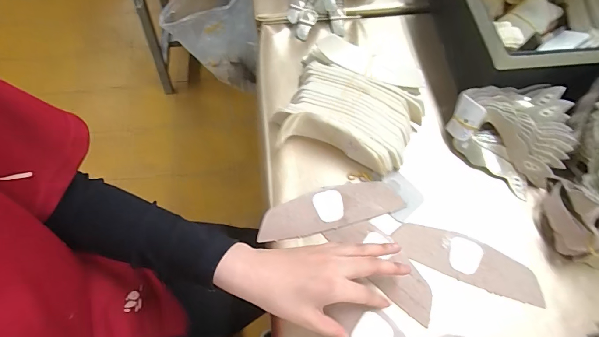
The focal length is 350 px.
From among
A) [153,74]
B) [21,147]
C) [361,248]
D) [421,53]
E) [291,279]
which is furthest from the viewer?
[153,74]

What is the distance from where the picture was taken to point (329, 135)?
0.45 meters

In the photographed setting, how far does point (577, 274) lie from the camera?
40.3 cm

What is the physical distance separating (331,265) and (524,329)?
22.5cm

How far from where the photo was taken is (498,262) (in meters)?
0.40

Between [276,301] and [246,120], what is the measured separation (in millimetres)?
998

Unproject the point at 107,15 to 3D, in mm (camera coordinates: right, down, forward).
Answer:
(-840, -673, 1550)

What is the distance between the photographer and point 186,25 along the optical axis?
2.111 ft

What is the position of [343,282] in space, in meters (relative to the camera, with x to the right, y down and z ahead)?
(0.043, 0.109, 0.338)

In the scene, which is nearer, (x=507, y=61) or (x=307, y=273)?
(x=307, y=273)

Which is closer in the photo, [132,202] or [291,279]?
[291,279]

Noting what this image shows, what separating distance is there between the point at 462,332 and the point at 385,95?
0.943ft

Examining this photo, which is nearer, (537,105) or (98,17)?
(537,105)

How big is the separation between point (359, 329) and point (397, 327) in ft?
0.13

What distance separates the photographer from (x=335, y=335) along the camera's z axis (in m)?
0.35

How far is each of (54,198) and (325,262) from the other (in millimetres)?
254

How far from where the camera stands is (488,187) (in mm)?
452

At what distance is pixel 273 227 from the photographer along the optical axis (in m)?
0.43

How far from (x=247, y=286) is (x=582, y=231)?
35.6cm

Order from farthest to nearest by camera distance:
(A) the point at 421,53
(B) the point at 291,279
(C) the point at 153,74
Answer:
(C) the point at 153,74 → (A) the point at 421,53 → (B) the point at 291,279

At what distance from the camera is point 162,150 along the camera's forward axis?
4.119 feet

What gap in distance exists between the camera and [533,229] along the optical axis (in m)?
0.42

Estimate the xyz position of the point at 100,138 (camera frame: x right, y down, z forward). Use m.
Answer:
(-0.694, -0.103, 1.230)
